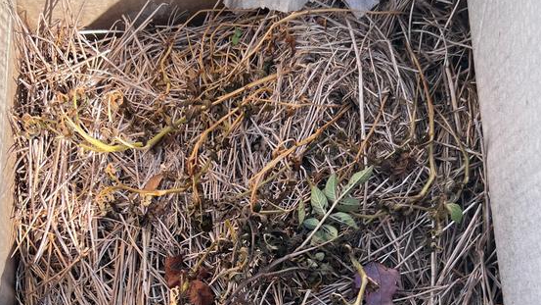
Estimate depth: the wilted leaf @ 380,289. 632 millimeters.
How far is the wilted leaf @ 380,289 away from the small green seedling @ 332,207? 69 millimeters.
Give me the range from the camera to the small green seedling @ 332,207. 626 millimeters.
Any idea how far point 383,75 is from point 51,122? 261 millimeters.
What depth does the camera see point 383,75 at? 679 millimeters.
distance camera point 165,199 676 millimeters.
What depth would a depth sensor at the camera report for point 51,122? 689 millimeters.
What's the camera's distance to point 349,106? 671 millimeters.
